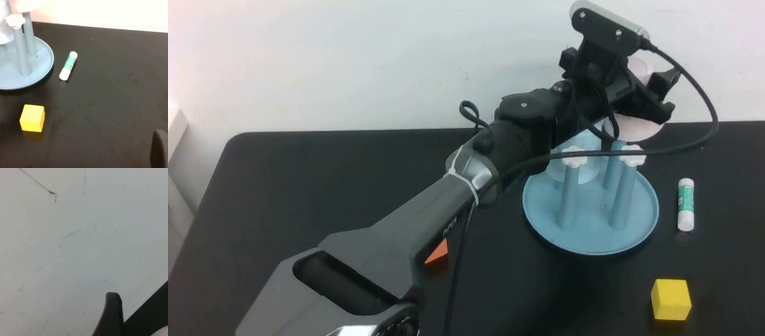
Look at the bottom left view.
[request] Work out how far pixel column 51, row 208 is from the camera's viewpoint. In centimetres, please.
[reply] 18cm
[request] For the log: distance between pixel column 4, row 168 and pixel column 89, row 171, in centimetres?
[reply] 7cm
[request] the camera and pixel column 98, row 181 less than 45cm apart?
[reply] yep
